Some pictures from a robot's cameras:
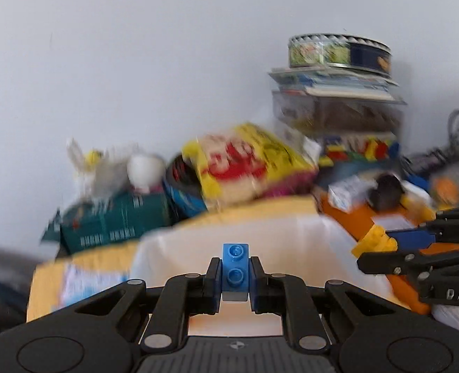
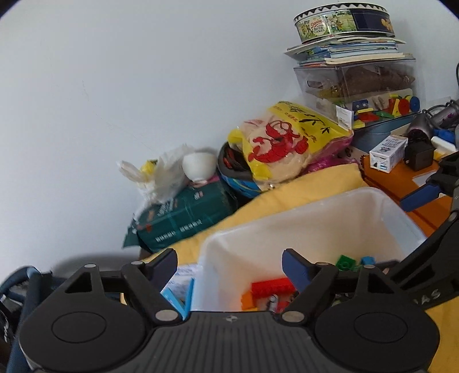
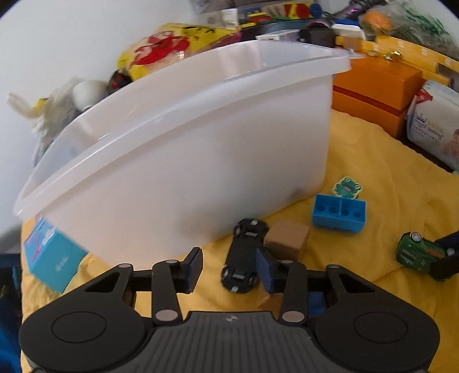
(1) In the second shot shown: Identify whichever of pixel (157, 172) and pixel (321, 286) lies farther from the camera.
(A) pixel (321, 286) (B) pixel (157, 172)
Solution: B
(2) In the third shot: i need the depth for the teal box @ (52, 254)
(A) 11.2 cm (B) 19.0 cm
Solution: B
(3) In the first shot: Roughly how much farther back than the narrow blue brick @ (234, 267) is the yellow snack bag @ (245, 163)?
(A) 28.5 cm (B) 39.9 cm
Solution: B
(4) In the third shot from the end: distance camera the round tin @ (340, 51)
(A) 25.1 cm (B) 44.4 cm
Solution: B
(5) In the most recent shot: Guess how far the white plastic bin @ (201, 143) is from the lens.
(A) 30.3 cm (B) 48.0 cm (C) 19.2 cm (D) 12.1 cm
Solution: D
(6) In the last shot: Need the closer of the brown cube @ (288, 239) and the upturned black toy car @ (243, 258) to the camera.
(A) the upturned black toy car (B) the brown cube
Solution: B
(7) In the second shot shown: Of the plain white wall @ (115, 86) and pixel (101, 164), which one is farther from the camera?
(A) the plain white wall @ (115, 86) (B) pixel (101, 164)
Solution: B
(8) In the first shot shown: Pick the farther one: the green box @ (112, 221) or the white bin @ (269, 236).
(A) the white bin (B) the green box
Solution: B
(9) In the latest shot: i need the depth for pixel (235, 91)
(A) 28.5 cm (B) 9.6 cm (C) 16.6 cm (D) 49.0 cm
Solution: B
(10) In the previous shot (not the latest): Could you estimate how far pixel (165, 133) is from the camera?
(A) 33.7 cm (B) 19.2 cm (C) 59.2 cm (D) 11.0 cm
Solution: C
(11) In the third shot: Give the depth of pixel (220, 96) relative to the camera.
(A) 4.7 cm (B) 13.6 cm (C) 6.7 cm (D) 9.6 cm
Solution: D
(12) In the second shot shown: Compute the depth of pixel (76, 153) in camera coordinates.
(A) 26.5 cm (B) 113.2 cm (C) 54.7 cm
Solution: C
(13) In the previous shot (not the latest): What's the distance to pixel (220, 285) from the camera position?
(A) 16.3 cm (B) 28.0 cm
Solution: B
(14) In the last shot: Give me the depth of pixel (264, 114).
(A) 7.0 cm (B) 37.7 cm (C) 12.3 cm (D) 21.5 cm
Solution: C
